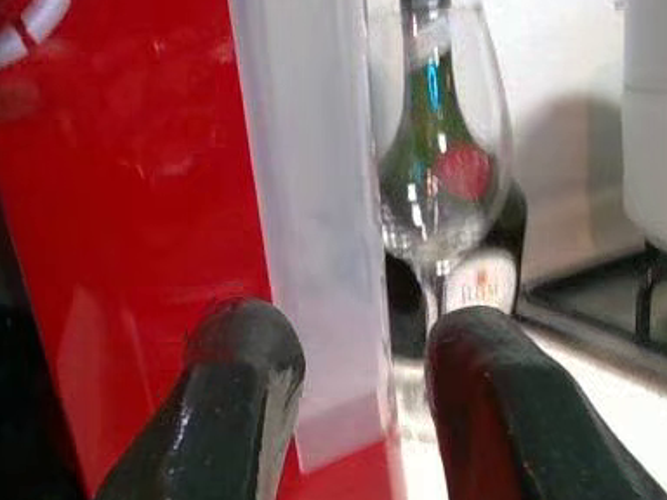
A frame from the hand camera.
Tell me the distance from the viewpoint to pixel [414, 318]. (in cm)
around 38.4 centimeters
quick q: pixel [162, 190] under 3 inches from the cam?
no
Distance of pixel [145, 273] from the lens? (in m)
around 0.198 meters
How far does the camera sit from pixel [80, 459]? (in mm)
around 206 millimeters
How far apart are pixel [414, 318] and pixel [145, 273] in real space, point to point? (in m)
around 0.212 meters
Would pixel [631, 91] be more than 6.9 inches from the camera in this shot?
yes
